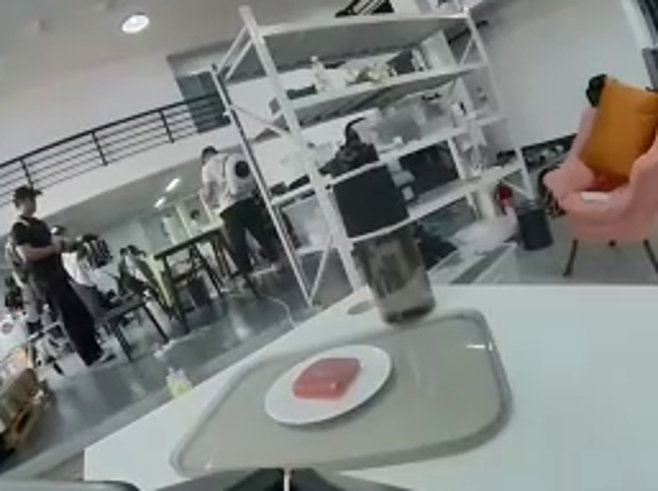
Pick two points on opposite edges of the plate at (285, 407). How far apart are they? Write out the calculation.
Real span ≈ 16.0 cm
Edge pixels: (264, 410), (390, 359)
Span in pixels = √((390 - 264)² + (410 - 359)²) = 136 px
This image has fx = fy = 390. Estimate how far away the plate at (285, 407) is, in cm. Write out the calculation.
Distance from the camera = focal length · real span / span in pixels = 390 · 16.0 / 136 = 45.9 cm
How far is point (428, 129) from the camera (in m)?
2.363
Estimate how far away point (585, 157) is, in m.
1.850
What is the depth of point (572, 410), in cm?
25.7
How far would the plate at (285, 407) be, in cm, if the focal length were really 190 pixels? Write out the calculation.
Distance from the camera = focal length · real span / span in pixels = 190 · 16.0 / 136 = 22.4 cm
